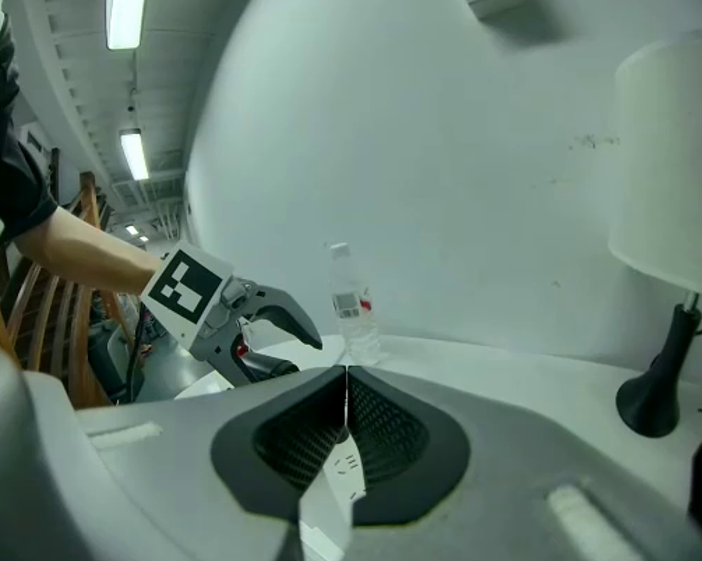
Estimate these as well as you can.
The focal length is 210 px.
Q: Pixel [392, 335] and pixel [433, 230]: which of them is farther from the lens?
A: pixel [392, 335]
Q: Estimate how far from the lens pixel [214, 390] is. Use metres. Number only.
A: 0.378
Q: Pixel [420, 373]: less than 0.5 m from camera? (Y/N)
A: Y
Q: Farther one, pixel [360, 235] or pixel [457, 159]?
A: pixel [360, 235]
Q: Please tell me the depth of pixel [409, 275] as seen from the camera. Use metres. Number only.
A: 0.411
